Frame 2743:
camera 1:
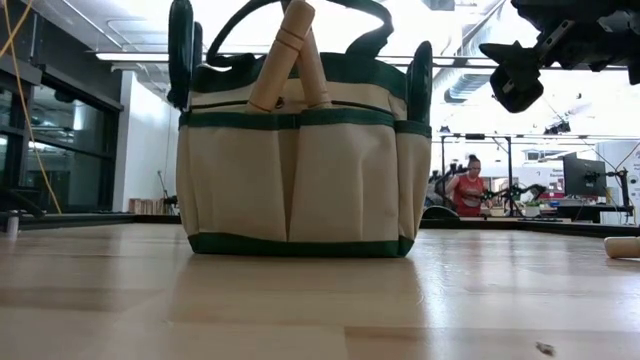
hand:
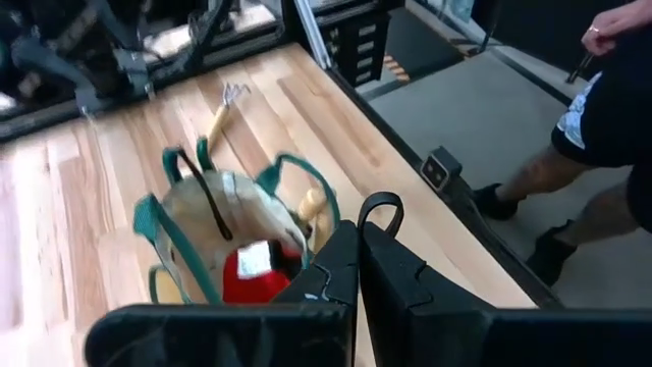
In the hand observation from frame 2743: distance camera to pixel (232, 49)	70.8 cm
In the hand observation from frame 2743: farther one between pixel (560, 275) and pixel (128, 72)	pixel (560, 275)
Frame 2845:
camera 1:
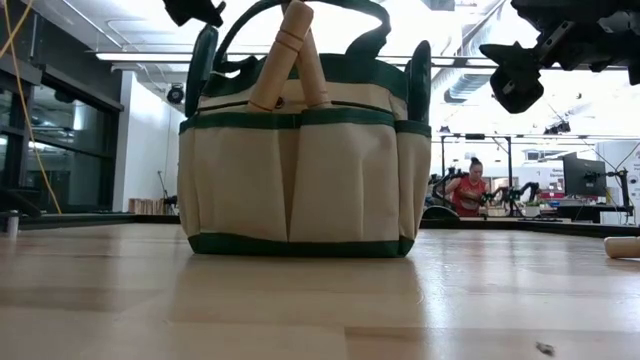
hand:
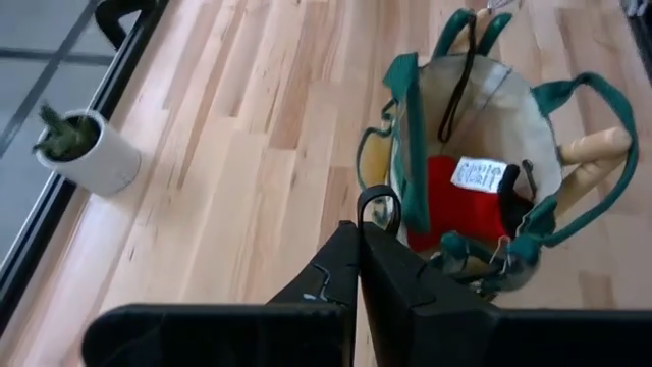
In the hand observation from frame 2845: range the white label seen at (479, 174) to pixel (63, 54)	278.9 cm
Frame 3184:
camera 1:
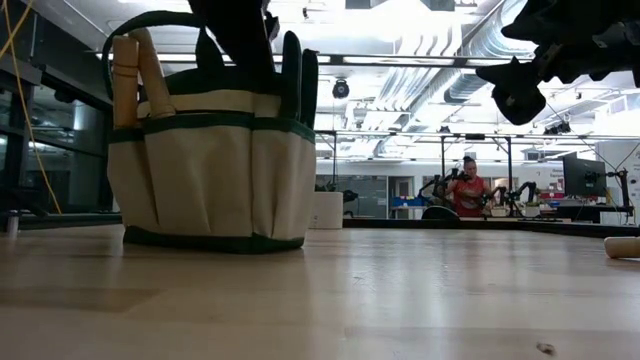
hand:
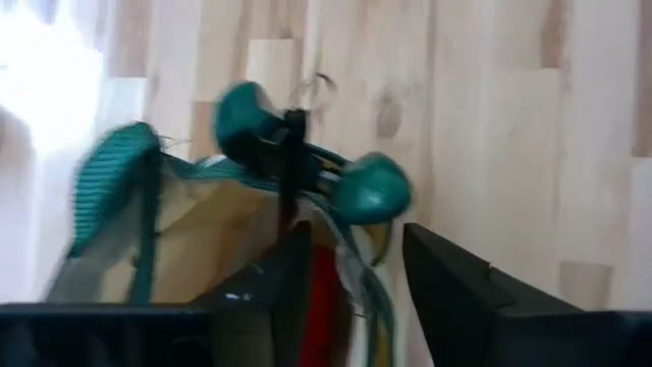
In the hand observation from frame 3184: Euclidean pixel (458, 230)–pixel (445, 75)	11.2 cm
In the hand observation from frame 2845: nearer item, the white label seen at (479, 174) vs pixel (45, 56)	the white label seen at (479, 174)
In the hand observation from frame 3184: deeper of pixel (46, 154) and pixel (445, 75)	pixel (46, 154)
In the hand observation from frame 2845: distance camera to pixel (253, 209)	40.7 cm
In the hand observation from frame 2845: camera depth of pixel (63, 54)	215.1 cm
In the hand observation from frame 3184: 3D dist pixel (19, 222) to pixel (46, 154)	6.5 cm
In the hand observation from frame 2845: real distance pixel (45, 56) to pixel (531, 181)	290.3 cm
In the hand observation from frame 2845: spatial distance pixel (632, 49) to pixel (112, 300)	77.4 cm
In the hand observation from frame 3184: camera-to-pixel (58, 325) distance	3.5 cm
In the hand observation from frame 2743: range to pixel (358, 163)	54.0 cm
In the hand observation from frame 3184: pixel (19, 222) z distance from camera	29.0 cm
